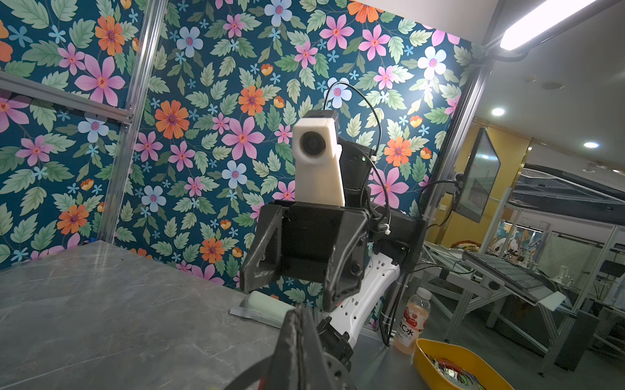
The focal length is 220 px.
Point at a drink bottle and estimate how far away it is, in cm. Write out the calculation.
Position in the image: (412, 320)
Edges: (402, 352), (425, 289)
Span in the image = sqrt((425 - 402)^2 + (352 - 289)^2) = 67 px
Real span: about 20.1 cm
Distance = focal length * real span / span in the image = 220 * 20.1 / 67 = 66.0 cm
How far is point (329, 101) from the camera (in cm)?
70.8
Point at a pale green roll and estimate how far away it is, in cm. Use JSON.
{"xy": [267, 305], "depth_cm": 63.6}
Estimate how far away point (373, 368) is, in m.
0.59
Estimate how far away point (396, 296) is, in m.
0.72
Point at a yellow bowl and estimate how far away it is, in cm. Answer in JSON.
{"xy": [453, 368], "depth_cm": 67.4}
